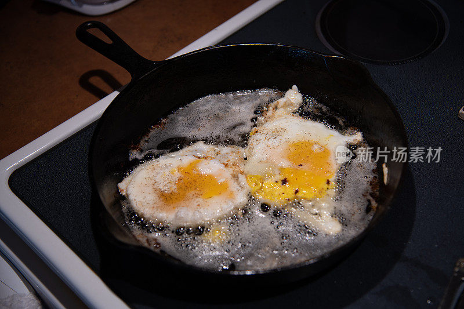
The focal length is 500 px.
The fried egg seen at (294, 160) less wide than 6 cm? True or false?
false
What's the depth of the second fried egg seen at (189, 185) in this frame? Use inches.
Approximately 16.8 in.
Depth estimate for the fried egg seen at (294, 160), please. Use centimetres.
Its depth is about 44.2 cm.
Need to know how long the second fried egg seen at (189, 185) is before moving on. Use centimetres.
My estimate is 10.5 cm.
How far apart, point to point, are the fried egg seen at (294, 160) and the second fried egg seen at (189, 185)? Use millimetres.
Around 94 mm, point to point.
